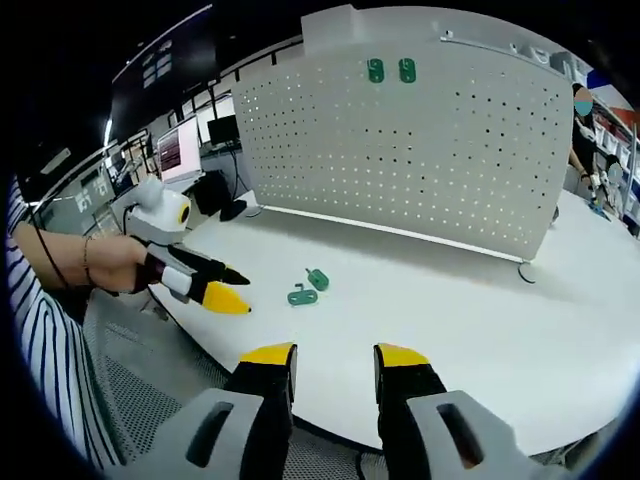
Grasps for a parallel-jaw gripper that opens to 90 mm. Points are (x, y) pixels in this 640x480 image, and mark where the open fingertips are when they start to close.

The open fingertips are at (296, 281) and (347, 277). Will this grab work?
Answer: No

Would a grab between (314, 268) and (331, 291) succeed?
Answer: Yes

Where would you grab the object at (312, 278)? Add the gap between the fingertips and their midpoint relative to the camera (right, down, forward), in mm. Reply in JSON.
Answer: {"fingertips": [[310, 265], [334, 296]], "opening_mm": 85, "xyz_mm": [-19, 55, 343]}

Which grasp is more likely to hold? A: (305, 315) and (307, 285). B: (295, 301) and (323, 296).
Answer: A

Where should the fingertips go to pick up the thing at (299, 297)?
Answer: [[280, 305], [327, 297]]

